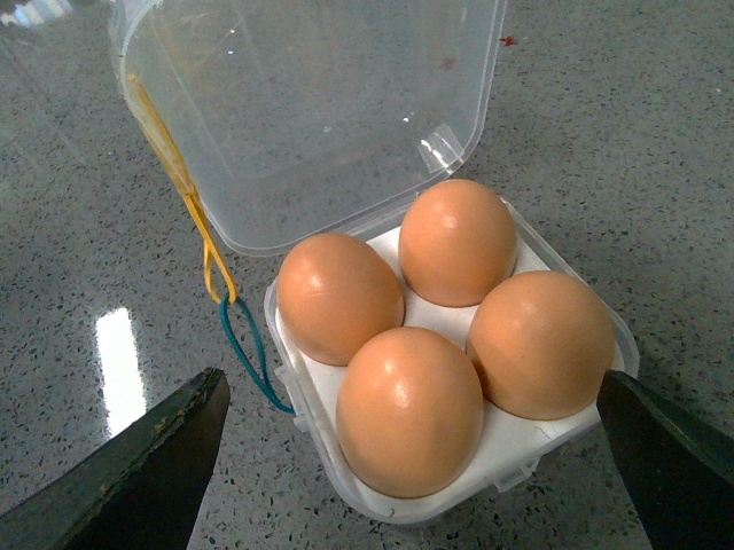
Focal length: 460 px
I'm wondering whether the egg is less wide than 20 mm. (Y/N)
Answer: N.
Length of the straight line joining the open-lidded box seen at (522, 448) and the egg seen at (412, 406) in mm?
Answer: 36
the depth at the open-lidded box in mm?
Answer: 124
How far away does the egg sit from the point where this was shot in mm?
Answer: 112
